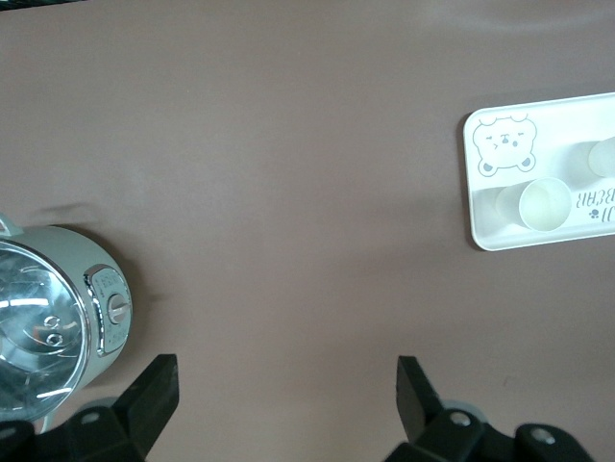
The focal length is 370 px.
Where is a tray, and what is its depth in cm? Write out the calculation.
Position in the image: (493, 235)
Edge pixels: (535, 102), (552, 243)
Apparent span = √((552 - 535)² + (243 - 102)²) = 142 px
Actual span ≈ 22.6 cm
Distance = focal length × actual span / apparent span = 370 × 22.6 / 142 = 58.9 cm
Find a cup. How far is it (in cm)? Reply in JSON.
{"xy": [544, 203], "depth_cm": 51.7}
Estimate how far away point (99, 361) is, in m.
0.500
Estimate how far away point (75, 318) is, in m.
0.527
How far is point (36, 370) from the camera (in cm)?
51.4
